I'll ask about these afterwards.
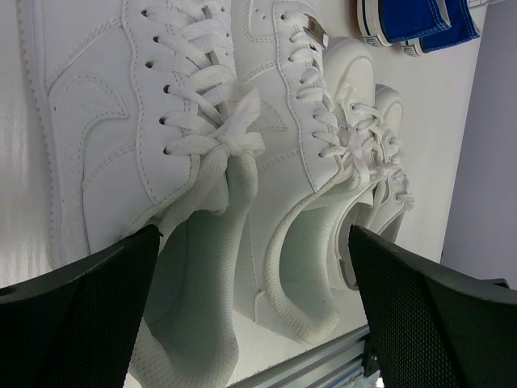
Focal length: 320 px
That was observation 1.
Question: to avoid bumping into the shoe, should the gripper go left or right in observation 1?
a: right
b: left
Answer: b: left

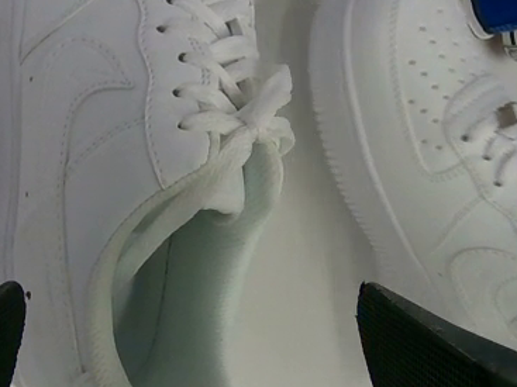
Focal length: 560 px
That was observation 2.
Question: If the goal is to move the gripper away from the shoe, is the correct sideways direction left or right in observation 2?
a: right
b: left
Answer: a: right

